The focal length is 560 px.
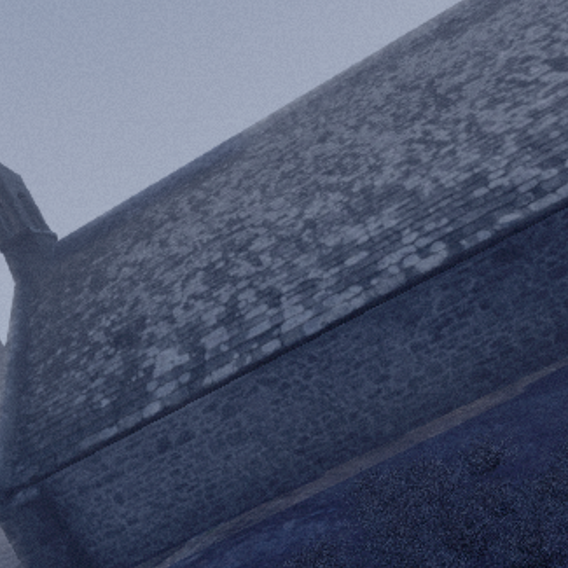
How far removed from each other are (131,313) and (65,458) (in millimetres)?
4183

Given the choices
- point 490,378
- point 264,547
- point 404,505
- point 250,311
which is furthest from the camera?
point 250,311

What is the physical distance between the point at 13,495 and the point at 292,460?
6589 millimetres

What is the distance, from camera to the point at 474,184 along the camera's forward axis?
508 inches

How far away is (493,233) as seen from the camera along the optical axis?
11740mm

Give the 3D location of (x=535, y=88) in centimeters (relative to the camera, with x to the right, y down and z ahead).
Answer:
(586, -452, 1426)

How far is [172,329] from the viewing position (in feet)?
44.8

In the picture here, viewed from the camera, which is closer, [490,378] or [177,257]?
[490,378]

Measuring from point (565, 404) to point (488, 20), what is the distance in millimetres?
12351

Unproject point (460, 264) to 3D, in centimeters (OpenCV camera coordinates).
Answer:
(358, -33, 1194)

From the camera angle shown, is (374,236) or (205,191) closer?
(374,236)

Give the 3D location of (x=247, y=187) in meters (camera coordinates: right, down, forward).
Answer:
(-1.11, -2.68, 16.38)

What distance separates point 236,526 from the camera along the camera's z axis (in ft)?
37.1

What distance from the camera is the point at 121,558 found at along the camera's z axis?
40.2 feet

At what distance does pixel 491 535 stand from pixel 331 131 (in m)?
12.4

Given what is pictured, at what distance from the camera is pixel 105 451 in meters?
12.3

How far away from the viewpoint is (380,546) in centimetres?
720

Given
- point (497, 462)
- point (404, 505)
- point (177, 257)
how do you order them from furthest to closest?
point (177, 257) > point (497, 462) > point (404, 505)

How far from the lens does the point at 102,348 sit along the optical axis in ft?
46.7

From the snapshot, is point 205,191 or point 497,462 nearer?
point 497,462

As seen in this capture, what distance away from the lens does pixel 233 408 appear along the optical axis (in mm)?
12121

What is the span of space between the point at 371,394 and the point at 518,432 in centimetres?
330

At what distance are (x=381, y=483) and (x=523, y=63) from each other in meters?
11.5
